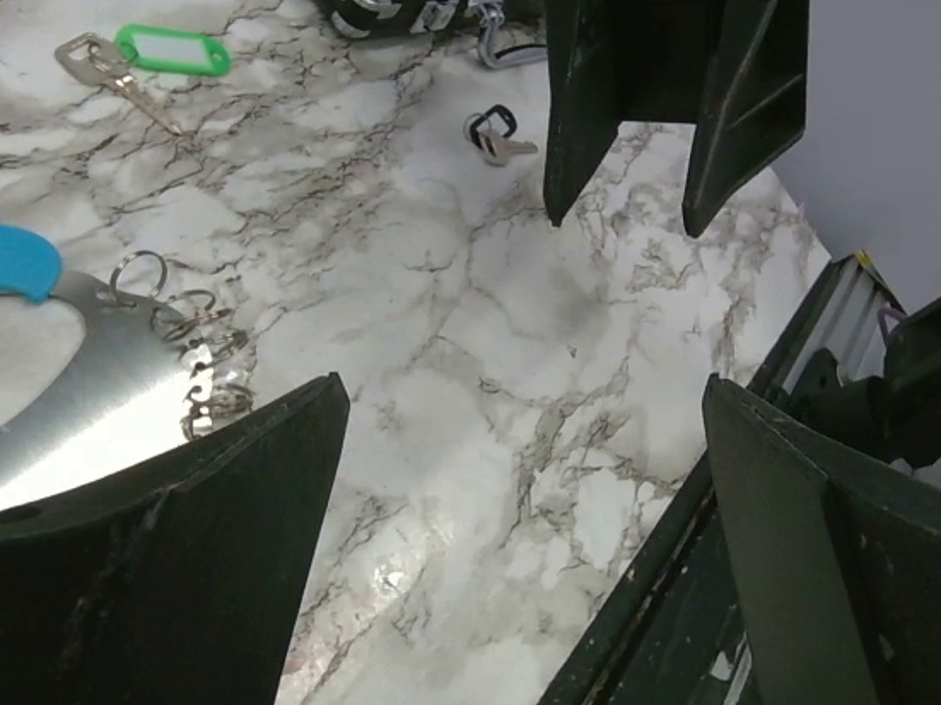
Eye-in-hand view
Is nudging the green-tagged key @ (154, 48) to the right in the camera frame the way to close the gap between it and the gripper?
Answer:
yes
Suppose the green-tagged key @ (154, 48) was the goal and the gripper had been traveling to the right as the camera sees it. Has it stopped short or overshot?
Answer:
overshot
